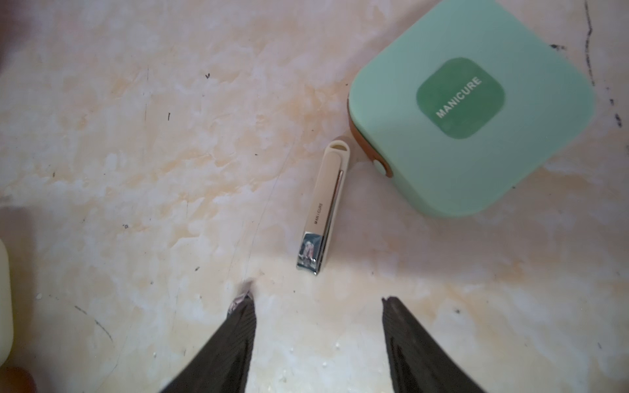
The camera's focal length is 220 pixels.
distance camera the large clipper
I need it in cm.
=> 15.7 cm.
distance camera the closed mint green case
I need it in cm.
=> 13.1 cm.
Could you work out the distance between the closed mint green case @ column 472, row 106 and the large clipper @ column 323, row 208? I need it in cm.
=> 10.8 cm.
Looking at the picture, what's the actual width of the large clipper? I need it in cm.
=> 1.9 cm.
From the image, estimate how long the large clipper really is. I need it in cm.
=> 9.1 cm.
